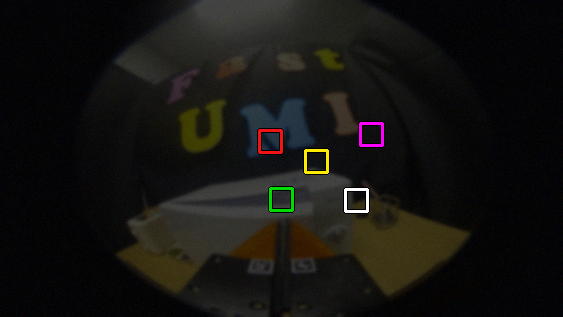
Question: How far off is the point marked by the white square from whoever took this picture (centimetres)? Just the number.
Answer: 65.3

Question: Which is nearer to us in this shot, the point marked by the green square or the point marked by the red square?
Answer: point marked by the green square

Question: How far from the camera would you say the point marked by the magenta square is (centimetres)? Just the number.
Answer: 64.9

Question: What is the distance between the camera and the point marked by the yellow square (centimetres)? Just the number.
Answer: 67.8

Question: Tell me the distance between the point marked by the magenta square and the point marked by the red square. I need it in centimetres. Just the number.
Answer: 52.2

